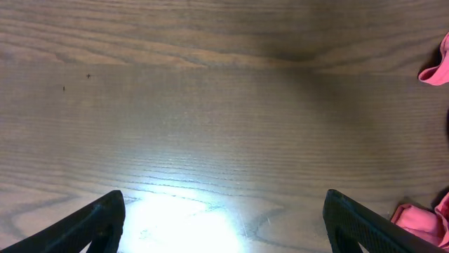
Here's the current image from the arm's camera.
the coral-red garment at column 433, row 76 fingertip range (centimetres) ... 33
